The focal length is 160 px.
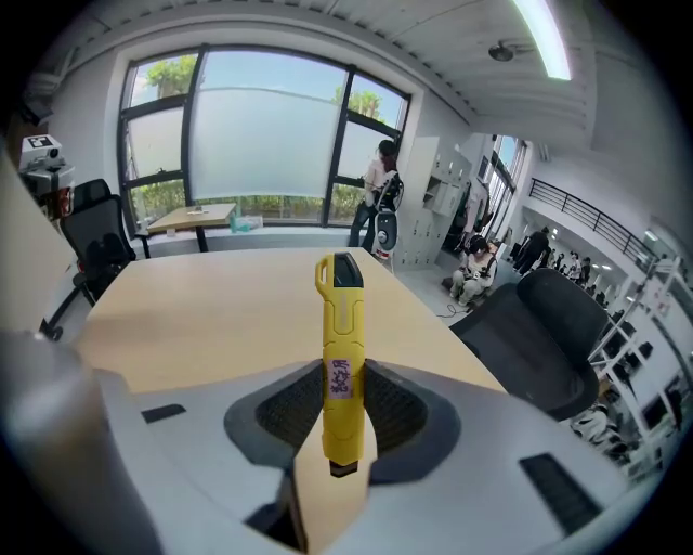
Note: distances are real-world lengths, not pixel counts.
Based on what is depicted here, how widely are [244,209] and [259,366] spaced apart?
2.137 m

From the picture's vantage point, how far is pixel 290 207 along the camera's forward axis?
6.517ft

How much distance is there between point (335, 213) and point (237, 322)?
2.224m

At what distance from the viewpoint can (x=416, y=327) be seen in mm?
439

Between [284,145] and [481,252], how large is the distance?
262.2 centimetres

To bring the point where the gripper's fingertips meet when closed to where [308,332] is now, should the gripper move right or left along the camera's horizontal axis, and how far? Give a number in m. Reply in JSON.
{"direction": "left", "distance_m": 0.077}

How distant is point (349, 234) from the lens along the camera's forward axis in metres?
2.258

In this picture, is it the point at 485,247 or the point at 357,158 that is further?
the point at 357,158

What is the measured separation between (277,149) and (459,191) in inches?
93.23

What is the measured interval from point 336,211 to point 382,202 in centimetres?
79.1

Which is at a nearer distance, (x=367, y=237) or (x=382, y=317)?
(x=382, y=317)

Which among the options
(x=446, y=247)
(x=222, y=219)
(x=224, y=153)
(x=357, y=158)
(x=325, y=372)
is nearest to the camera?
(x=325, y=372)

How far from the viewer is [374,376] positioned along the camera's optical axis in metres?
0.092

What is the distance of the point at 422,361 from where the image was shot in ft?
1.141

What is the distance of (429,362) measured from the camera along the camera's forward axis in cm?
34.8

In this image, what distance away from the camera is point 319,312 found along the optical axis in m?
0.401

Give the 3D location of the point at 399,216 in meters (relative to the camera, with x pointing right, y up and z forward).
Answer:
(0.735, 0.882, 2.130)

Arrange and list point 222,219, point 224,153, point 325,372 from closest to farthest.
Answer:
point 325,372 → point 222,219 → point 224,153

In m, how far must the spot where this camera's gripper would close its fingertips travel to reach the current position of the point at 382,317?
0.365

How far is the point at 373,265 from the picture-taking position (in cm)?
69.2

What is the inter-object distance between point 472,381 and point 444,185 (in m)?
2.268

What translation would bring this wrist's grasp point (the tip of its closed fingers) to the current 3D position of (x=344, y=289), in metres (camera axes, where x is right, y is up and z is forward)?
(0.006, 0.046, 0.005)

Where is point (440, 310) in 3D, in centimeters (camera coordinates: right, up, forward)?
(117.0, -38.4, 185.6)

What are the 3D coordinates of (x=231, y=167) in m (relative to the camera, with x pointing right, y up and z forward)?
(-1.302, 1.273, 1.413)

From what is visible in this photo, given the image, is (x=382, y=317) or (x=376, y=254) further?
(x=376, y=254)

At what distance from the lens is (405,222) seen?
6.839ft

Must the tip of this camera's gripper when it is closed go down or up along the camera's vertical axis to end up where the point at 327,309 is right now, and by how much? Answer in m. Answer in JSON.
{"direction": "up", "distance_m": 0.033}
